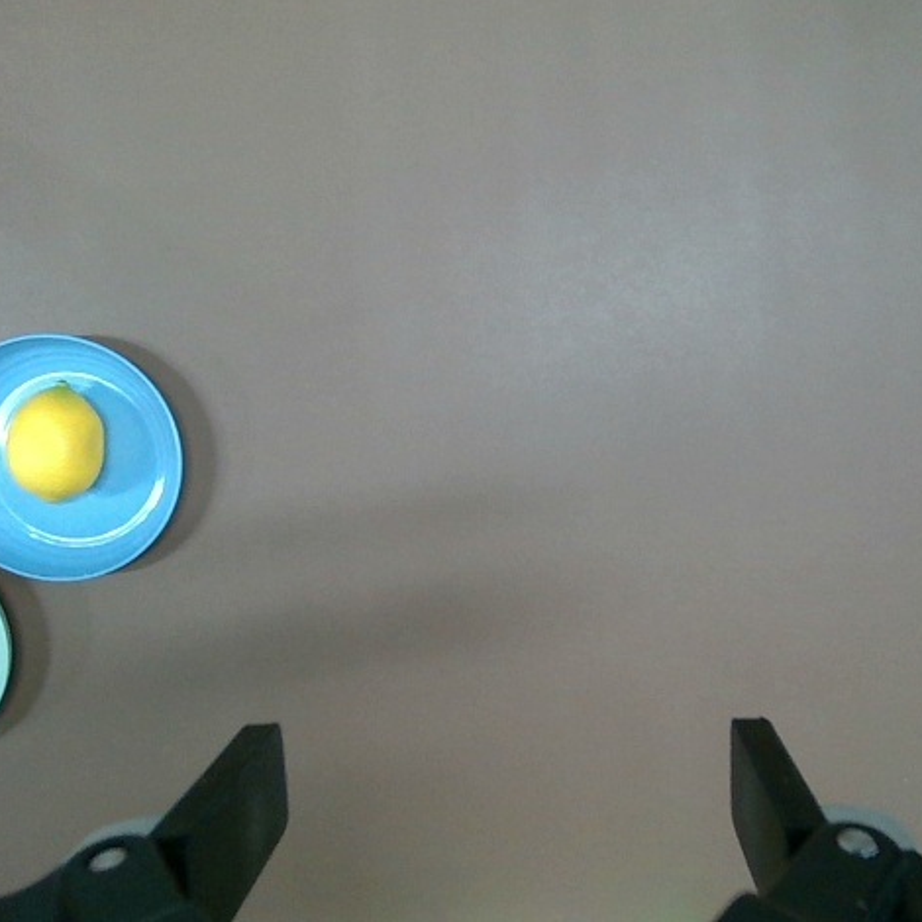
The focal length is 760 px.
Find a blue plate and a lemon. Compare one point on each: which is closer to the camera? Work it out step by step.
Blue plate: pixel (91, 534), depth: about 61.8 cm
Lemon: pixel (55, 442), depth: about 56.0 cm
Comparison: 56.0 < 61.8
Closer to the camera: lemon
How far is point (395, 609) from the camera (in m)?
0.645
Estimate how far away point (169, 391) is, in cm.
61.9
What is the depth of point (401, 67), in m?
0.598
